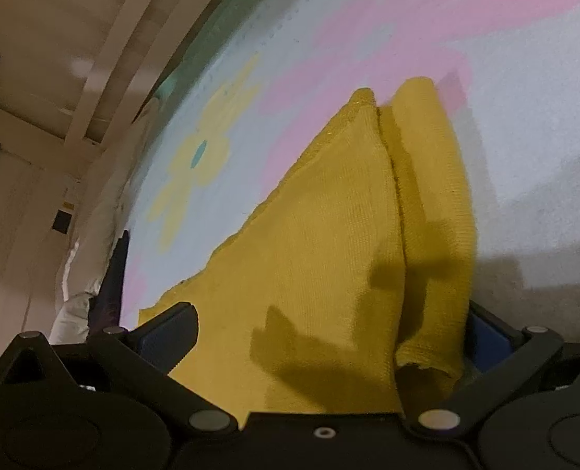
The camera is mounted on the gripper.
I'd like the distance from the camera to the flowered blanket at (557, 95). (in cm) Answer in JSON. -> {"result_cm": 13.9}
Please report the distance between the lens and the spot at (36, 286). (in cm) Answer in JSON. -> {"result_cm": 88.4}
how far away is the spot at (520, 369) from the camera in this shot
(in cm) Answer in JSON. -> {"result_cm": 6.8}
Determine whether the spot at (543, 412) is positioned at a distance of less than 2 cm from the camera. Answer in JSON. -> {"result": false}
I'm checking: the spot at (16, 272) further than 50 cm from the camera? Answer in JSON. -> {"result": true}
